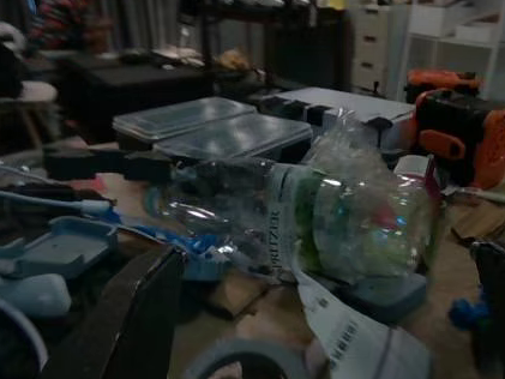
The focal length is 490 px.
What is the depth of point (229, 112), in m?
0.568
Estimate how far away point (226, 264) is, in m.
0.307
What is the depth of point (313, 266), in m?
0.306
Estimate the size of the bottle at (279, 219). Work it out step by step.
Actual size ≈ 20.9 cm
Edges: (144, 203), (425, 237)
Size in pixels = sqrt((425 - 144)^2 + (237 - 203)^2) = 283 px
